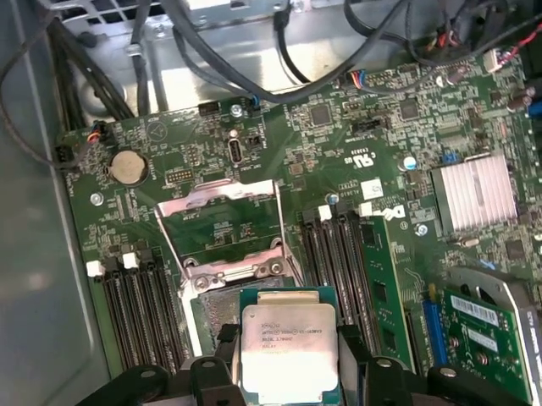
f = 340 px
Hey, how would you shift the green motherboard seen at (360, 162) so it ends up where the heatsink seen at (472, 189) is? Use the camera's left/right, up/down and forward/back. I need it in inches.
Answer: right: 2.7 in, down: 0.7 in and back: 0.3 in
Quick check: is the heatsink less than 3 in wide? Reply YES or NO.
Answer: YES
